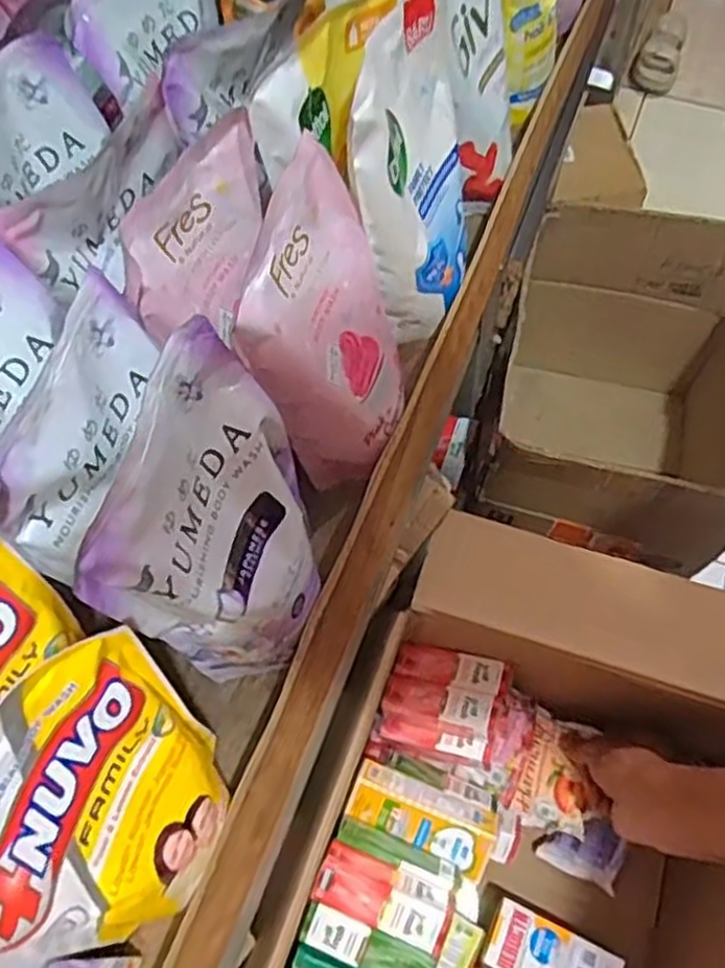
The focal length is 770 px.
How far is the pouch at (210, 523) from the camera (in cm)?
38.0
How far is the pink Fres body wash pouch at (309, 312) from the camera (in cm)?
44.3
